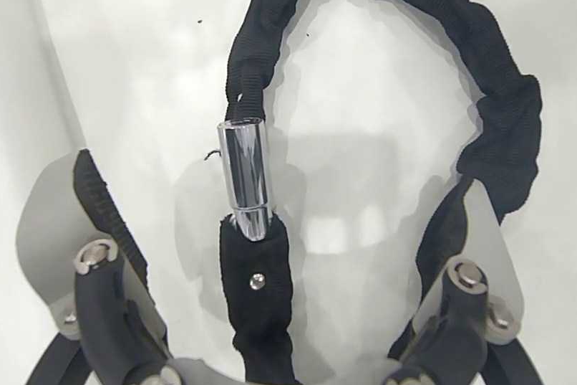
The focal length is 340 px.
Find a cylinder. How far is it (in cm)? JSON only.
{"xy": [244, 138], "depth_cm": 13.1}
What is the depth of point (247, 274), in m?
0.14
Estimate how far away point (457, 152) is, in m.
0.16
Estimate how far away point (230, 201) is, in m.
0.14
